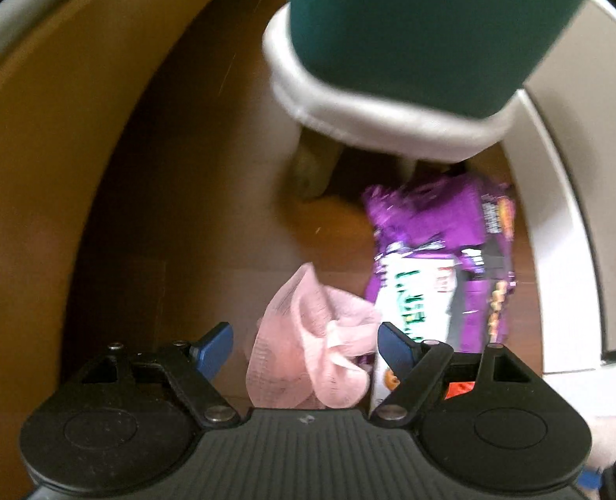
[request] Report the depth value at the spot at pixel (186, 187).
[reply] 13.3 inches
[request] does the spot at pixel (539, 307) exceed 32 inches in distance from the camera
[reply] no
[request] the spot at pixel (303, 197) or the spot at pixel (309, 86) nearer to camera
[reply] the spot at pixel (309, 86)
